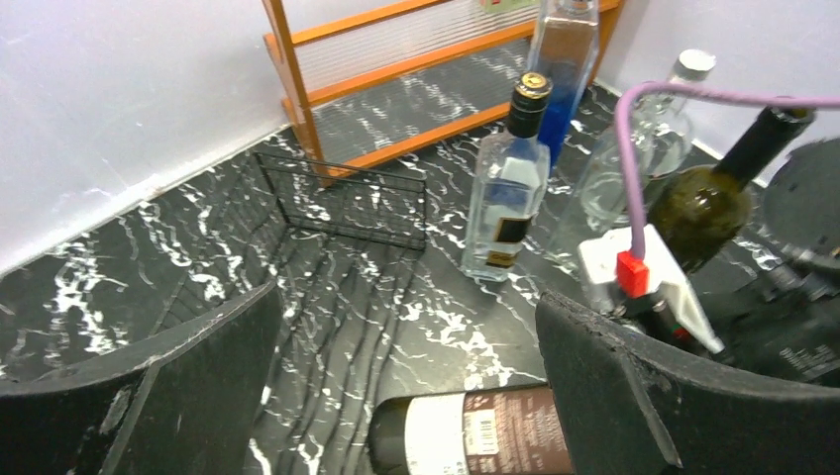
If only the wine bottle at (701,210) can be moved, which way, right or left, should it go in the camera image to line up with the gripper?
Left

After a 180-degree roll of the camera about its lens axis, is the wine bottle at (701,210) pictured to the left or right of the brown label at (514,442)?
Left

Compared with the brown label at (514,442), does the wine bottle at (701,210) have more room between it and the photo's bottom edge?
Yes

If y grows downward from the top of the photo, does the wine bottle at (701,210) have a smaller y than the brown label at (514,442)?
Yes

